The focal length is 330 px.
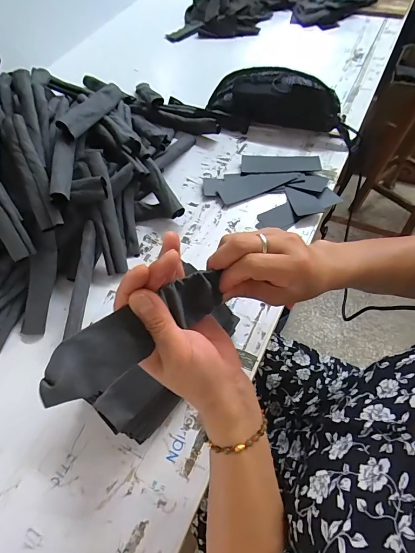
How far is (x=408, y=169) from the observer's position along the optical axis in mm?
1509

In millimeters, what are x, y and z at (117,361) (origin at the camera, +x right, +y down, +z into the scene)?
(-67, 63, 248)

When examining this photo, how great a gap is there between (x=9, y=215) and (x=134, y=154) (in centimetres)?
21.7

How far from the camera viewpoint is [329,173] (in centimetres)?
63.4

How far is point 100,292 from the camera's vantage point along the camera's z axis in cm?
53.0

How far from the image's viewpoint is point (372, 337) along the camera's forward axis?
1242 mm

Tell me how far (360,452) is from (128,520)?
0.259 meters

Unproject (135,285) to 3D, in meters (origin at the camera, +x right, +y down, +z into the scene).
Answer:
(-0.053, 0.007, 0.246)

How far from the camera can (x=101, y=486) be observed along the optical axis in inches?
15.18

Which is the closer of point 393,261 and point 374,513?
point 374,513

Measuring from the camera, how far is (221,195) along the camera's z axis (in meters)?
0.620

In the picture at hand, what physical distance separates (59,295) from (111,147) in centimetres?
26.3

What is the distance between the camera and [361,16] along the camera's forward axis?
0.925 m

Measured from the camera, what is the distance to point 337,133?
0.679 metres

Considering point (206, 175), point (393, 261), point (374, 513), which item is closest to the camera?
point (374, 513)

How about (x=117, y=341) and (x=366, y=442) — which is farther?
(x=366, y=442)

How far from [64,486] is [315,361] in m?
0.434

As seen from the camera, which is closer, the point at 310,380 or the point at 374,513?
the point at 374,513

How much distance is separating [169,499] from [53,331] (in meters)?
0.280

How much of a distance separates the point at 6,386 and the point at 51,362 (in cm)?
31.3

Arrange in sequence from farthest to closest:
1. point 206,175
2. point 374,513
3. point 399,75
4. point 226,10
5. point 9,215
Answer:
point 399,75, point 226,10, point 206,175, point 9,215, point 374,513

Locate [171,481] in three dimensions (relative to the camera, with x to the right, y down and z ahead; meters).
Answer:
(-0.042, 0.235, 0.383)

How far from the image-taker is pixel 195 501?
37.0 centimetres
